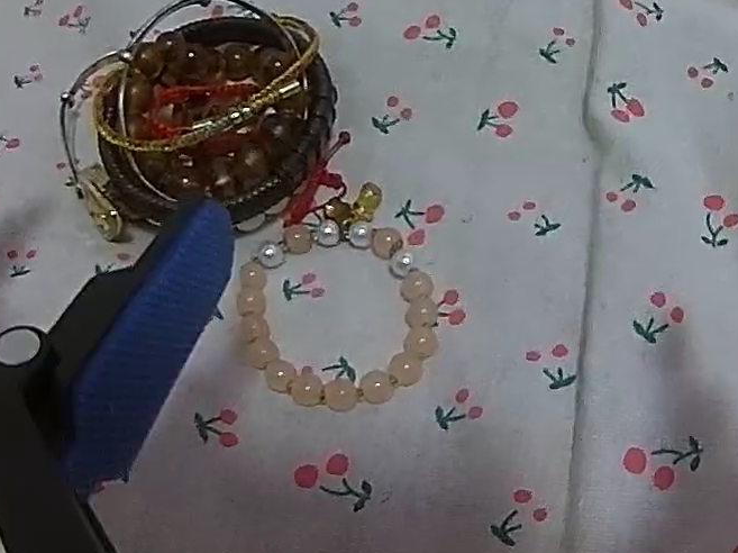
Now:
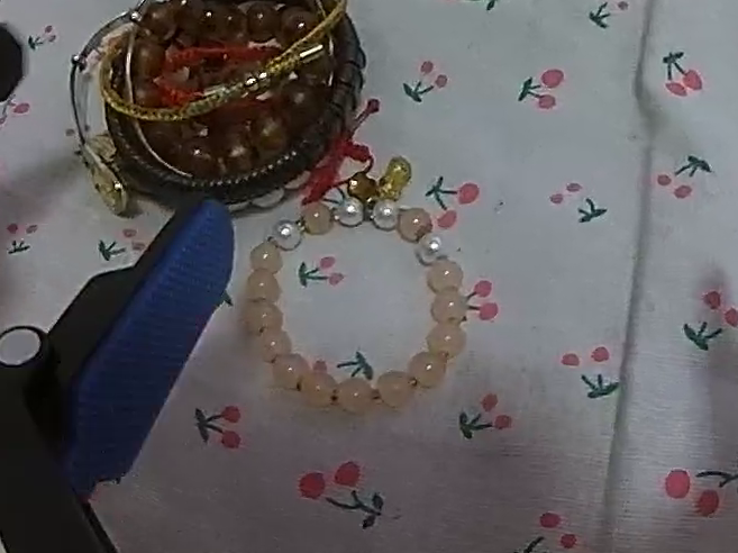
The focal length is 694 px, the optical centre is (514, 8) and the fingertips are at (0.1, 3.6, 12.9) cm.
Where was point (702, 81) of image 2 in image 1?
[644, 108]
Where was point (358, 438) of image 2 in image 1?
[345, 432]
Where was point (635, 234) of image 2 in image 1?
[587, 244]
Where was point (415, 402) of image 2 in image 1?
[395, 398]
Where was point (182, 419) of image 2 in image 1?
[182, 422]
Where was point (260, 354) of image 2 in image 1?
[251, 362]
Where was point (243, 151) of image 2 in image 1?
[228, 179]
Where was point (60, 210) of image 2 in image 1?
[56, 237]
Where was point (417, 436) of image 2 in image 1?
[398, 428]
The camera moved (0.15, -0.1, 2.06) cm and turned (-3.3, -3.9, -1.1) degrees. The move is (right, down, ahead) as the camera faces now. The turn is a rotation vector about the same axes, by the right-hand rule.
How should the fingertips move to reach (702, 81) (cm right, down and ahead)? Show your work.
In image 1: (644, 108)
Lens distortion: too large to triangulate
Estimated depth ≈ 19.2 cm
Right of the camera ≈ 5.4 cm
Down from the camera ≈ 2.1 cm
Offset = (right, down, depth) - fingertips = (5.4, 2.1, 19.2) - (0.1, 3.6, 12.9) = (5.3, -1.5, 6.3) cm
Is that point where the fingertips would close? no
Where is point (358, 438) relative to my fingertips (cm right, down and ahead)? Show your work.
In image 1: (345, 432)
Lens distortion: significant, but it mostly cancels in the depth
Corrected for the turn = (345, 432) rotated by (3.3, 3.9, 1.1) degrees = (392, 371)
Shift in y = 371 - 438 = -67 px
Pixels from centre = 371 - 8 = 363 px
Depth = (focal length * move down - pixels from centre * move ahead) / shift = (694 * (-0.1) - 363 * 2.06) / (-67) = (-69.4 - 747.78) / (-67) = -817.18 / (-67) = 12.2 cm
Right of the camera ≈ -3.2 cm
Down from the camera ≈ 9.0 cm
Offset = (right, down, depth) - fingertips = (-3.2, 9.0, 12.2) - (0.1, 3.6, 12.9) = (-3.3, 5.4, -0.7) cm
Is that point where the fingertips would close? no
